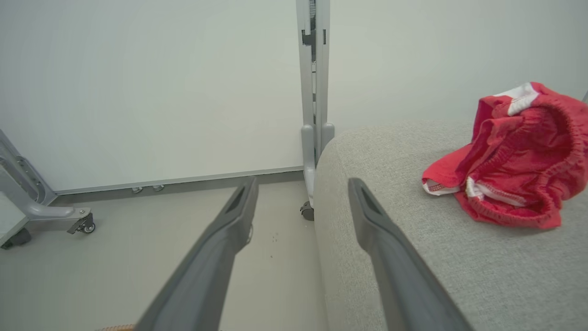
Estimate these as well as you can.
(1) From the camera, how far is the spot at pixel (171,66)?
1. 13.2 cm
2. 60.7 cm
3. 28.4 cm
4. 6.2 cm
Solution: 2
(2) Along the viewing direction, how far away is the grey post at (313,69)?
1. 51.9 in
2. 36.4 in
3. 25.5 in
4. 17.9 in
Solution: 3
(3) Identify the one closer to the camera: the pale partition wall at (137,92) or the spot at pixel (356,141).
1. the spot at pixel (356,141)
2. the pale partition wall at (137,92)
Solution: 1
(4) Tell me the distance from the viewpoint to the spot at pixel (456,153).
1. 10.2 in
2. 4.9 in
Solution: 1
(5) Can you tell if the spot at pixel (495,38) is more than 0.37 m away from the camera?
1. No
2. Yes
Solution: 2
